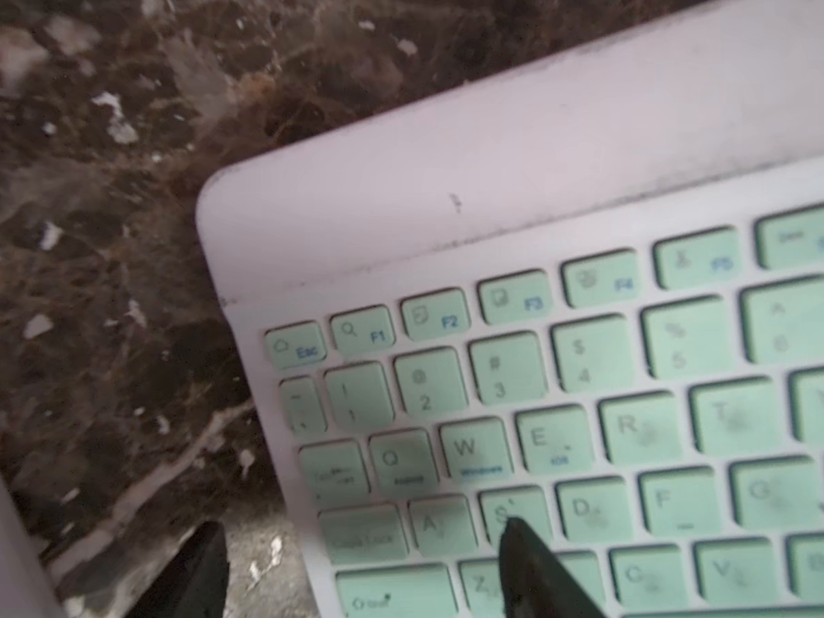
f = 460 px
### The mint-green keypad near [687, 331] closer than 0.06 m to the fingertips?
No.

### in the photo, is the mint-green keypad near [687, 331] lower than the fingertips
No.

